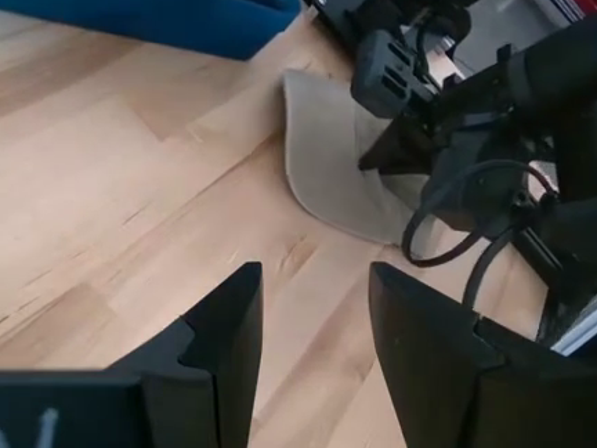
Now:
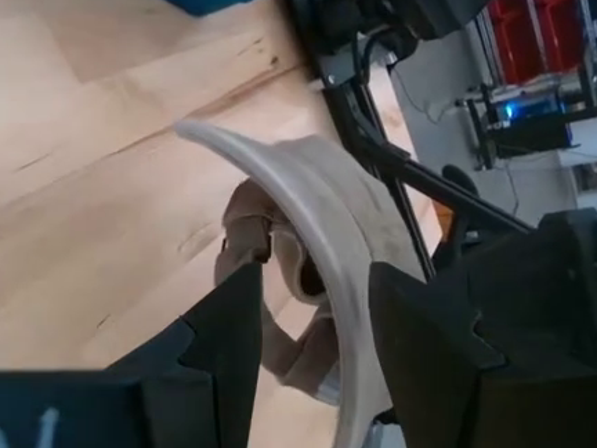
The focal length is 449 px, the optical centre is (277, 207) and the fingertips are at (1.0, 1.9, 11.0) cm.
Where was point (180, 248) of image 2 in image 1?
[283, 262]
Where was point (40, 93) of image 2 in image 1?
[130, 156]
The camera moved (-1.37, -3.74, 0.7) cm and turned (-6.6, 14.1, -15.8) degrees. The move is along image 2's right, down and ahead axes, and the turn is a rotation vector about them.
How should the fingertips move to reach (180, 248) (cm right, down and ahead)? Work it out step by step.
Match in image 1: (283, 262)
Lens distortion: small
With the camera's turn undone = (283, 262) rotated by (6.6, -14.1, 15.8) degrees = (164, 195)
Shift in y = 195 - 248 = -53 px
Pixels from centre = 195 - 207 = -12 px
Depth = (focal length * move down - pixels from centre * move ahead) / shift = (449 * (-3.74) - (-12) * 0.7) / (-53) = (-1679.26 - (-8.4)) / (-53) = -1670.86 / (-53) = 31.5 cm
Right of the camera = (x - centre x) * depth / focal length = (180 - 277) * 31.5 / 449 = -6.8 cm
Down from the camera = (y - centre y) * depth / focal length = (248 - 207) * 31.5 / 449 = 2.9 cm
Offset = (right, down, depth) - fingertips = (-6.8, 2.9, 31.5) - (1.0, 1.9, 11.0) = (-7.8, 1.0, 20.5) cm
If I closed now, would that point be between the fingertips? no
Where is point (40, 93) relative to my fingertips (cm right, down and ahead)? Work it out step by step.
Match in image 1: (130, 156)
Lens distortion: small
With the camera's turn undone = (130, 156) rotated by (6.6, -14.1, 15.8) degrees = (21, 33)
Shift in y = 33 - 93 = -60 px
Pixels from centre = 33 - 207 = -174 px
Depth = (focal length * move down - pixels from centre * move ahead) / shift = (449 * (-3.74) - (-174) * 0.7) / (-60) = (-1679.26 - (-121.8)) / (-60) = -1557.46 / (-60) = 26.0 cm
Right of the camera = (x - centre x) * depth / focal length = (40 - 277) * 26.0 / 449 = -13.7 cm
Down from the camera = (y - centre y) * depth / focal length = (93 - 207) * 26.0 / 449 = -6.6 cm
Offset = (right, down, depth) - fingertips = (-13.7, -6.6, 26.0) - (1.0, 1.9, 11.0) = (-14.7, -8.5, 15.0) cm
If I closed now, would that point be between the fingertips? no
